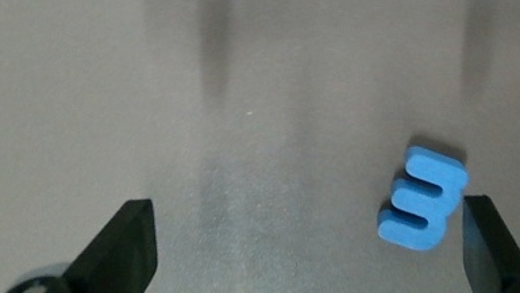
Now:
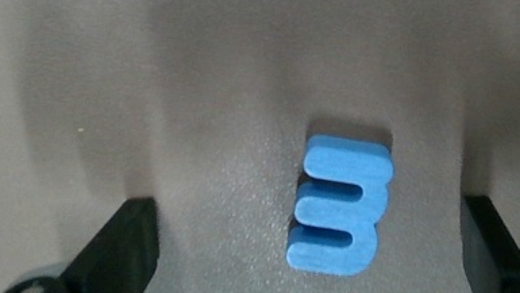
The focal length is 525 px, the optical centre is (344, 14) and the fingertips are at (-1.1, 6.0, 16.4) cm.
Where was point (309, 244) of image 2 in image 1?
[397, 223]
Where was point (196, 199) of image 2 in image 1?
[317, 176]
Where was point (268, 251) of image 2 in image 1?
[365, 223]
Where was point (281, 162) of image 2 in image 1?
[385, 161]
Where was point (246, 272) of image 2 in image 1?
[344, 236]
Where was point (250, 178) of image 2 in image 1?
[361, 168]
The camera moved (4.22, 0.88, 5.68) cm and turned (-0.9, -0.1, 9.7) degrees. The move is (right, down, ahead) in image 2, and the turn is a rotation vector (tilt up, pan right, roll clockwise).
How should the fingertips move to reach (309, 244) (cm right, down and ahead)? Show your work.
Match in image 1: (397, 223)
Lens distortion: small
Corrected for the turn = (397, 223) rotated by (0.9, 0.1, -9.7) degrees = (431, 202)
Disparity in x = 431 - 309 = 122 px
Pixels from centre = 431 - 344 = 87 px
Depth = (focal length * move right - pixels from centre * move ahead) / disparity = (525 * 4.22 - 87 * 5.68) / 122 = (2215.5 - 494.16) / 122 = 1721.34 / 122 = 14.1 cm
Right of the camera = (x - centre x) * depth / focal length = (309 - 344) * 14.1 / 525 = -0.9 cm
Down from the camera = (y - centre y) * depth / focal length = (244 - 14) * 14.1 / 525 = 6.2 cm
Offset = (right, down, depth) - fingertips = (-0.9, 6.2, 14.1) - (-1.1, 6.0, 16.4) = (0.2, 0.2, -2.3) cm
Between the fingers? yes
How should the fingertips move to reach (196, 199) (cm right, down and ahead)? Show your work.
Match in image 1: (317, 176)
Lens distortion: small
Corrected for the turn = (317, 176) rotated by (0.9, 0.1, -9.7) degrees = (345, 169)
Disparity in x = 345 - 196 = 149 px
Pixels from centre = 345 - 344 = 1 px
Depth = (focal length * move right - pixels from centre * move ahead) / disparity = (525 * 4.22 - 1 * 5.68) / 149 = (2215.5 - 5.68) / 149 = 2209.82 / 149 = 14.8 cm
Right of the camera = (x - centre x) * depth / focal length = (196 - 344) * 14.8 / 525 = -4.2 cm
Down from the camera = (y - centre y) * depth / focal length = (199 - 14) * 14.8 / 525 = 5.2 cm
Offset = (right, down, depth) - fingertips = (-4.2, 5.2, 14.8) - (-1.1, 6.0, 16.4) = (-3.1, -0.8, -1.6) cm
Between the fingers? maybe
